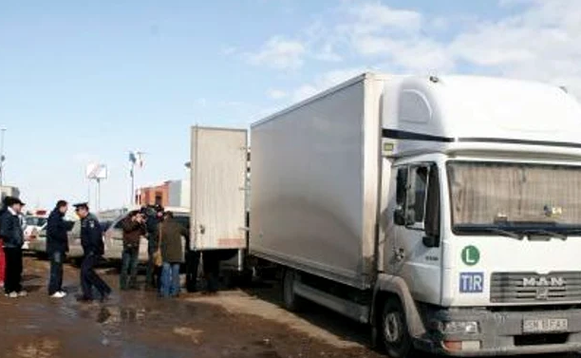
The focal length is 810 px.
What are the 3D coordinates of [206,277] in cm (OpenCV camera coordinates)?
(-186, 218, 1781)

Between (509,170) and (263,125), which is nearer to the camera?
(509,170)

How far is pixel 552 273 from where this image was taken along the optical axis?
888cm

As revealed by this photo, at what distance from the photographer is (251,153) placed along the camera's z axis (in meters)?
16.8

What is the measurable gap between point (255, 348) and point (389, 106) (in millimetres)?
3572

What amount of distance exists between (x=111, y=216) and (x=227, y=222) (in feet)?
36.5

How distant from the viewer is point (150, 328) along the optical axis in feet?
40.3

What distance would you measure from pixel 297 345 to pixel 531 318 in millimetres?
3348

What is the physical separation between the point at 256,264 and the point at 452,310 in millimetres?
8660

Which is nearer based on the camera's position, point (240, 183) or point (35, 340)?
point (35, 340)

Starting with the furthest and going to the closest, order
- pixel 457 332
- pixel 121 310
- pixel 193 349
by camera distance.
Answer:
1. pixel 121 310
2. pixel 193 349
3. pixel 457 332

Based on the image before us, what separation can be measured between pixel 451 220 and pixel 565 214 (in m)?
1.40

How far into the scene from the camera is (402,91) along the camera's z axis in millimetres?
9840

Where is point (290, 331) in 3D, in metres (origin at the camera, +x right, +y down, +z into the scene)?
(0.01, 2.29, 12.06)

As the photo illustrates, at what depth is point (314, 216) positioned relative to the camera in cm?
1210

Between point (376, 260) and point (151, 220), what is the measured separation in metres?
8.92

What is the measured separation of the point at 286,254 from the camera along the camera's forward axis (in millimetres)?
13783

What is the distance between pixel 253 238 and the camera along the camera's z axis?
1643 centimetres

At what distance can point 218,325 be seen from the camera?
12.7 m

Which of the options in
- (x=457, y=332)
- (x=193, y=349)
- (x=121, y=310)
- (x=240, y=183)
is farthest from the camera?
(x=240, y=183)

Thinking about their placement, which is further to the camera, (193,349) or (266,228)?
(266,228)

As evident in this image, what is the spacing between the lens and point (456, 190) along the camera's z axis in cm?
883

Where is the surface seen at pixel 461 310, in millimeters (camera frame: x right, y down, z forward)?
(1845, 1420, 8669)
